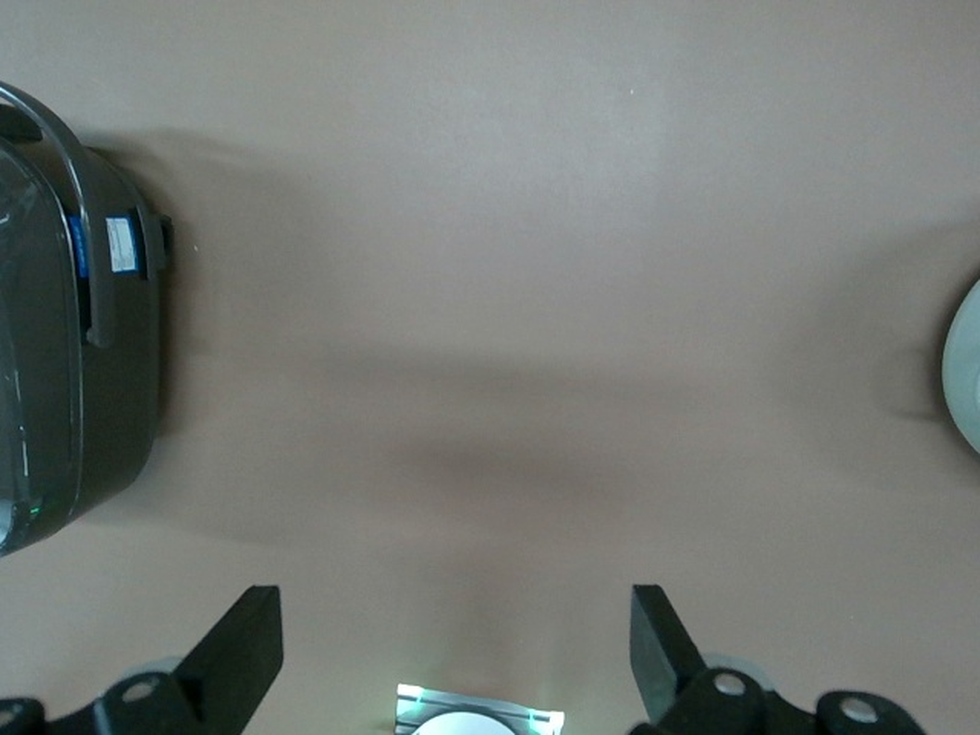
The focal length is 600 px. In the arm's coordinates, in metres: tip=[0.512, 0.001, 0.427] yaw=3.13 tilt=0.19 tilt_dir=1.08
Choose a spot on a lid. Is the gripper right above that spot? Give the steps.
Lid: at (39, 302)
Where the gripper would land: (522, 325)
Gap right in the picture ≈ -0.348 m
Gap up in the picture ≈ 0.050 m
Picture right, in the arm's axes = (cos(yaw), sin(yaw)) = (cos(3.13), sin(3.13)) = (-1.000, 0.012)
Picture up, in the arm's axes = (-sin(yaw), cos(yaw)) = (-0.012, -1.000)
Move = gap right × picture right + gap up × picture up = -0.348 × (-1.000, 0.012) + 0.050 × (-0.012, -1.000) = (0.347, -0.054) m
Goal = tip + move = (0.512, 0.001) + (0.347, -0.054) = (0.859, -0.053) m
Length of the move = √(0.347² + (-0.054)²) = 0.351 m
Lined up (within 0.02 m)? 0.351 ≥ 0.02, so no
